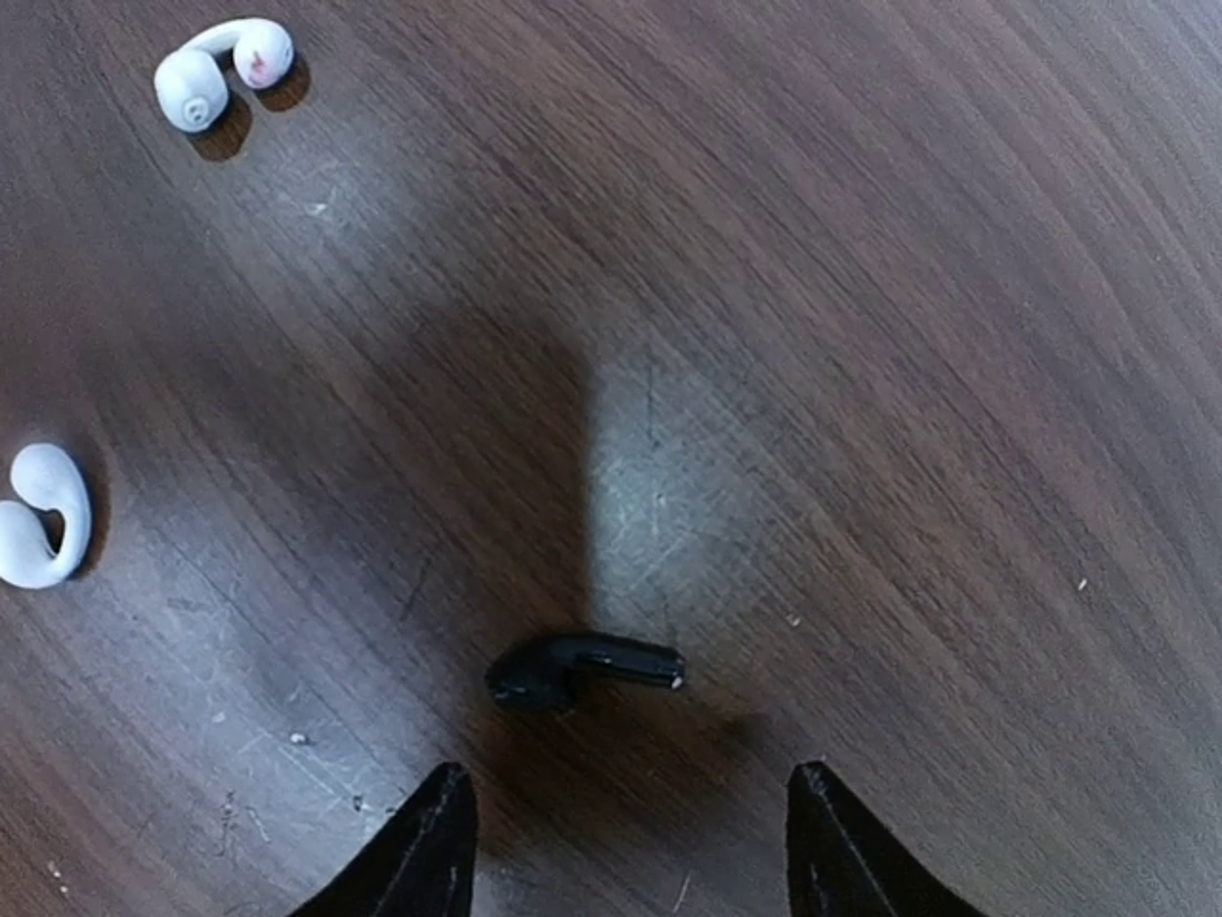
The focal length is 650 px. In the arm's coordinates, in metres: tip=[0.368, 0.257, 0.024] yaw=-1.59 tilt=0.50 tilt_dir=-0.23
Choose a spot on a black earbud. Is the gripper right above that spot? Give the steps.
Black earbud: at (531, 677)
Where the gripper would land: (622, 769)
Error right in the image ≈ -0.015 m
Error up in the image ≈ 0.019 m
Image right, in the arm's axes = (cos(yaw), sin(yaw)) = (cos(-1.59), sin(-1.59)) = (-0.019, -1.000)
Image up, in the arm's axes = (-sin(yaw), cos(yaw)) = (1.000, -0.019)
Move = error right · image right + error up · image up = -0.015 · (-0.019, -1.000) + 0.019 · (1.000, -0.019) = (0.019, 0.015) m
Target = tip + move = (0.368, 0.257) + (0.019, 0.015) = (0.387, 0.272) m
Length of the move = √(0.019² + 0.015²) = 0.024 m
Lined up (within 0.02 m)? 0.024 ≥ 0.02, so no
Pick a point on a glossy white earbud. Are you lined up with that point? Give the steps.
Glossy white earbud: at (62, 488)
Where the gripper would land: (622, 769)
Error right in the image ≈ -0.104 m
Error up in the image ≈ 0.050 m
Image right, in the arm's axes = (cos(yaw), sin(yaw)) = (cos(-1.59), sin(-1.59)) = (-0.019, -1.000)
Image up, in the arm's axes = (-sin(yaw), cos(yaw)) = (1.000, -0.019)
Move = error right · image right + error up · image up = -0.104 · (-0.019, -1.000) + 0.050 · (1.000, -0.019) = (0.052, 0.103) m
Target = tip + move = (0.368, 0.257) + (0.052, 0.103) = (0.420, 0.360) m
Length of the move = √(0.052² + 0.103²) = 0.115 m
Lined up (within 0.02 m)? 0.115 ≥ 0.02, so no
